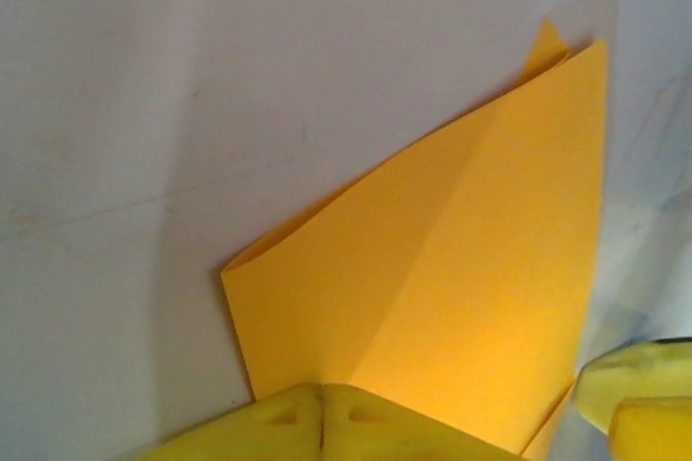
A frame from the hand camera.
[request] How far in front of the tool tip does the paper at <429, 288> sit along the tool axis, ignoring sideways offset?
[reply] 1.8 cm.
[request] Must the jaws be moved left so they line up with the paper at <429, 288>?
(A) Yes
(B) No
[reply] B
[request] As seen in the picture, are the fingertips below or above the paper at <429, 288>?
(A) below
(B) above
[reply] A
